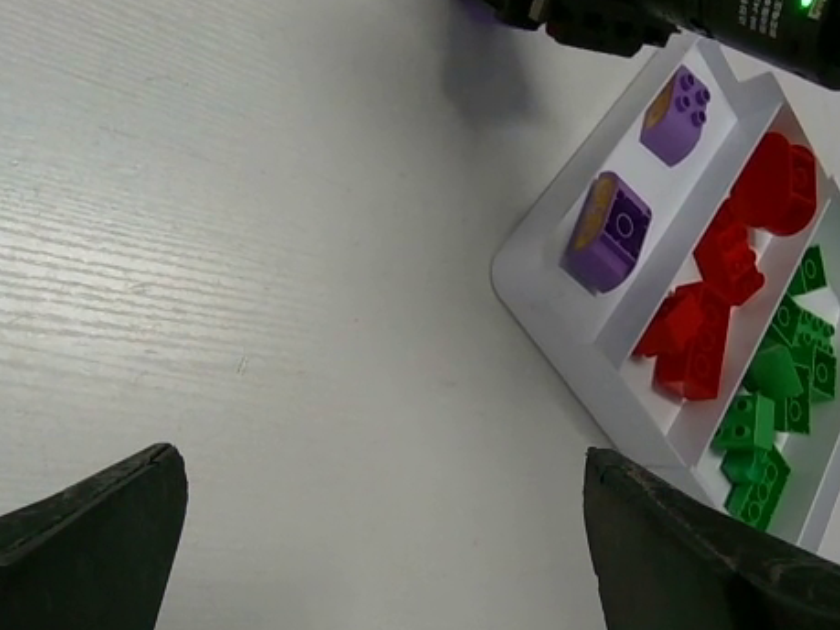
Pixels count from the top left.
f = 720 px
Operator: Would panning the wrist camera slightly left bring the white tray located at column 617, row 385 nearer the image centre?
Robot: No.
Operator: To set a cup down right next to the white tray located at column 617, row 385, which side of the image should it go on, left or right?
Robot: Right.
